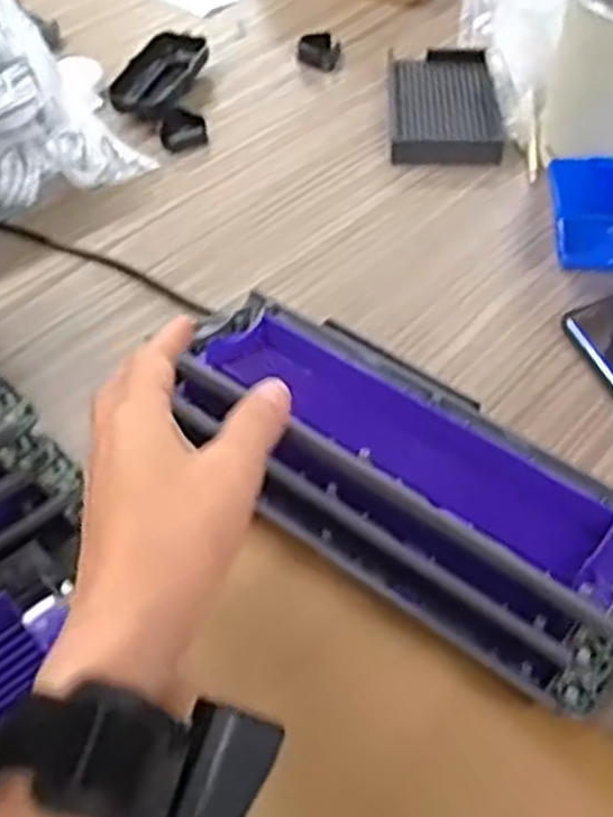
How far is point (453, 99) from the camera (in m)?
0.692
